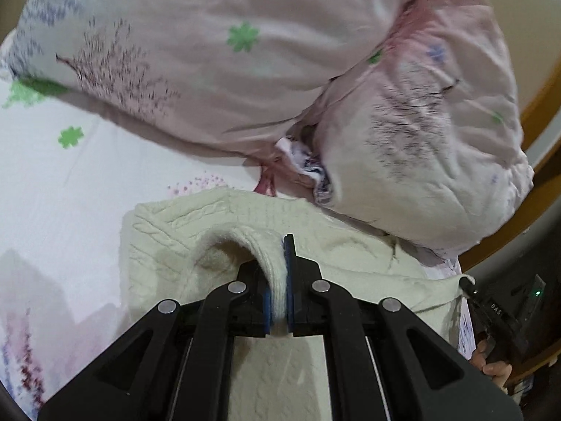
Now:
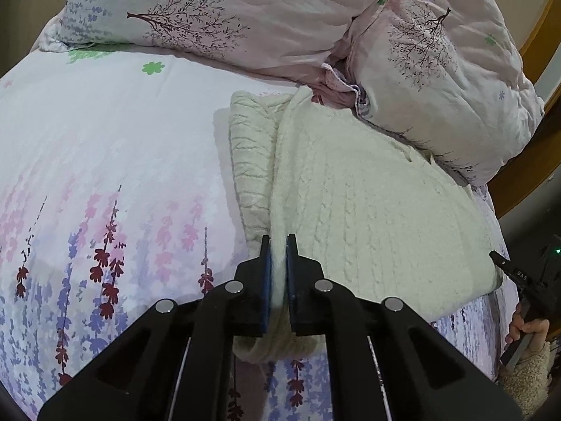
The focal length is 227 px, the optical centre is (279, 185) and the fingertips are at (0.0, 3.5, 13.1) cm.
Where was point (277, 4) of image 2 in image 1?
[218, 63]
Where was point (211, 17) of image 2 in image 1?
[134, 75]
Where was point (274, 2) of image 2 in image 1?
[214, 59]
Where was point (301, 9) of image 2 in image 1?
[252, 71]
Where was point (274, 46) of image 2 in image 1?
[212, 121]
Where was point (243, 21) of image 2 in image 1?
[171, 85]
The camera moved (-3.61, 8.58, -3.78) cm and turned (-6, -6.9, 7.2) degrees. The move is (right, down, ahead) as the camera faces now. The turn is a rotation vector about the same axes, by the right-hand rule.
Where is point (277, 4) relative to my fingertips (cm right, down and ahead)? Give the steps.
Match in image 1: (218, 63)
Lens distortion: too large to triangulate
Depth by eye ≈ 17.6 cm
Right of the camera ≈ -0.2 cm
Down from the camera ≈ -18.4 cm
From the fingertips = (right, down, depth) - fingertips = (-0.2, -18.4, 17.6) - (0.0, 3.5, 13.1) = (-0.2, -21.9, 4.5) cm
Would the fingertips close on that exact spot? no
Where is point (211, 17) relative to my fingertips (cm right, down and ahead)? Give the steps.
Match in image 1: (134, 75)
Lens distortion: too large to triangulate
Depth by eye ≈ 17.5 cm
Right of the camera ≈ -6.9 cm
Down from the camera ≈ -17.0 cm
From the fingertips = (right, down, depth) - fingertips = (-6.9, -17.0, 17.5) - (0.0, 3.5, 13.1) = (-6.9, -20.5, 4.4) cm
Would the fingertips close on that exact spot? no
